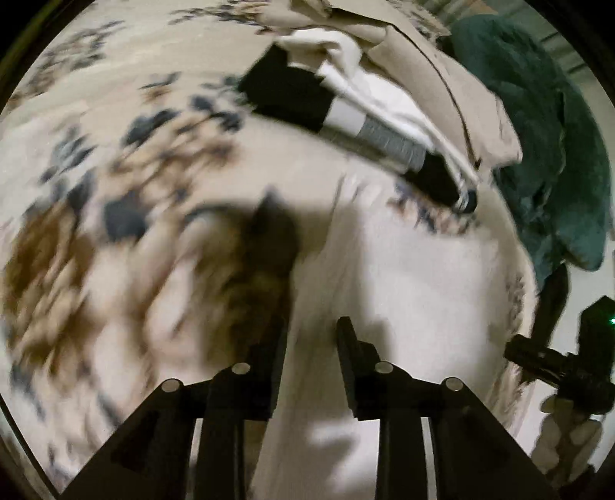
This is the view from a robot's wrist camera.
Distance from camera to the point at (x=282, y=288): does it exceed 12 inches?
nope
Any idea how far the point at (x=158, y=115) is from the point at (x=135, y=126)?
0.9 inches
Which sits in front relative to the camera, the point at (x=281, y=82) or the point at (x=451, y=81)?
the point at (x=451, y=81)
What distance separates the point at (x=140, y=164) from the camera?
5.4 inches
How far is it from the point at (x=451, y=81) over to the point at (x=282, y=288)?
8.5 inches
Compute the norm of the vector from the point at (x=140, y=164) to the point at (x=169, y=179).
1.3 inches
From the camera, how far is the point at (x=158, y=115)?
5.6 inches
